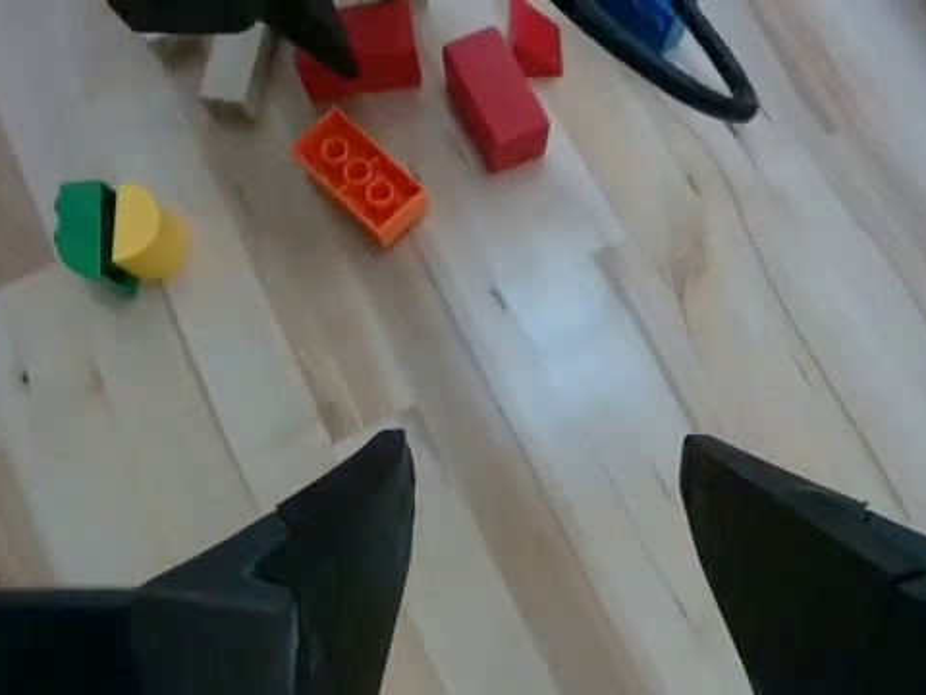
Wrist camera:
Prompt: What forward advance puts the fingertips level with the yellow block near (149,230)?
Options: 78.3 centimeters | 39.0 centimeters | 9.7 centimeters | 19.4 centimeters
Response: 19.4 centimeters

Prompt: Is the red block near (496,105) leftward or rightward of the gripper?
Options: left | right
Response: left

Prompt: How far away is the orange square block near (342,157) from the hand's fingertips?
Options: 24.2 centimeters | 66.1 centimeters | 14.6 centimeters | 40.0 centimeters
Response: 24.2 centimeters

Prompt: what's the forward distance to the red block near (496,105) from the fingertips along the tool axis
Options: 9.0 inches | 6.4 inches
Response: 9.0 inches

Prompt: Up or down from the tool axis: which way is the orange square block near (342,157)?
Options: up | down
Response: up

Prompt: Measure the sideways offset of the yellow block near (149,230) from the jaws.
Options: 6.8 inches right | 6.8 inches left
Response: 6.8 inches left

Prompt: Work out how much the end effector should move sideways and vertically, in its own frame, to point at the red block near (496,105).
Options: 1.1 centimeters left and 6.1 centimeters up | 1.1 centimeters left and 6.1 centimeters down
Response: 1.1 centimeters left and 6.1 centimeters up

